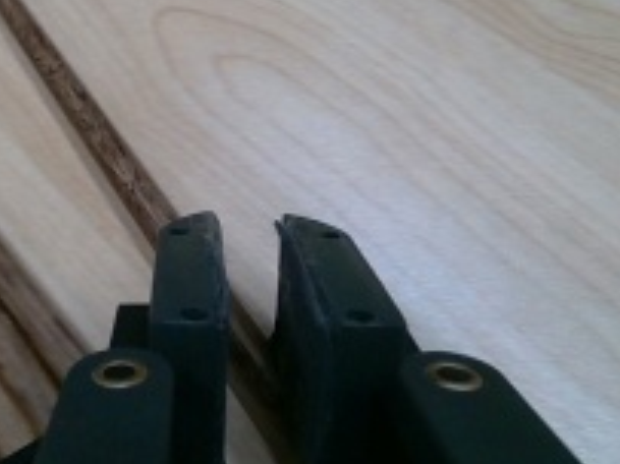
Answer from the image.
<question>How much distance lies between the surface at (200,306) and the single dark wooden chopstick located at (53,68), point to point? Measure in centimeters.</question>
<answer>9.6 centimetres</answer>
<question>Tell me the distance from the viewpoint to the surface at (111,319). Measure in centimeters.</question>
<answer>11.5 centimetres</answer>
<question>Distance of the single dark wooden chopstick located at (53,68) from the lens? Measure in centimeters.</question>
<answer>14.6 centimetres</answer>
<question>How far into the scene is the surface at (566,59), counting from the camera? Measure in centimeters.</question>
<answer>14.7 centimetres</answer>
